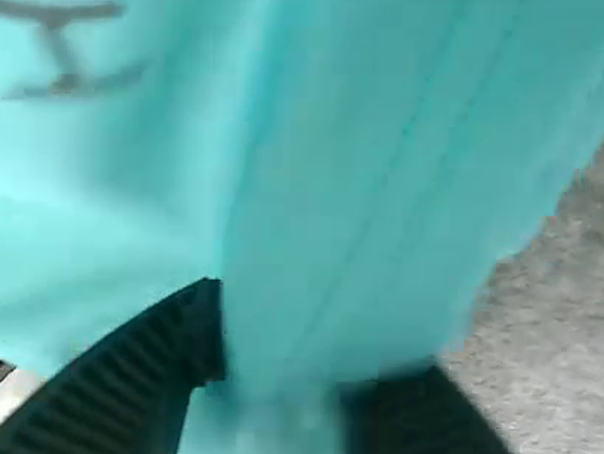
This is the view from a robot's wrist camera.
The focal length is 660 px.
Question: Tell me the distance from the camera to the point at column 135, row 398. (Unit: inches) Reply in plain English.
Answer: 3.9 inches or so.

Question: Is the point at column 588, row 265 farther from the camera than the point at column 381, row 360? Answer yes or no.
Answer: yes

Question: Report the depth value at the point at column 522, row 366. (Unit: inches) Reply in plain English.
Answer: Around 7.4 inches.

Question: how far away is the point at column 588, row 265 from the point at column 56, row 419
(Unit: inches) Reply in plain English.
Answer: 4.6 inches or so.

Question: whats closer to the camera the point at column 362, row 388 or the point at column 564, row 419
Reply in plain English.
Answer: Closer: the point at column 362, row 388

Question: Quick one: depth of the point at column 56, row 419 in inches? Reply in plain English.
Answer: Around 3.6 inches.

